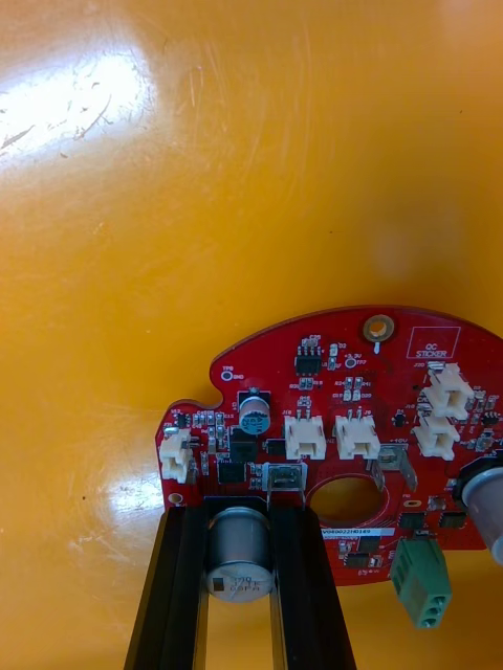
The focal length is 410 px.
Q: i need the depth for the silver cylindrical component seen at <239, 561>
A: 8.7 centimeters
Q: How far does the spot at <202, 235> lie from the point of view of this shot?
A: 9.0 centimeters
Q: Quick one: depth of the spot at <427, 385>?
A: 9.0 centimeters
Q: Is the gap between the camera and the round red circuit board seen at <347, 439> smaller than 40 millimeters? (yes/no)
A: no
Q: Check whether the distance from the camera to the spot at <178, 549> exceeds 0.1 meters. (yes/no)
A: no
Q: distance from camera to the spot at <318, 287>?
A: 9.3 centimeters
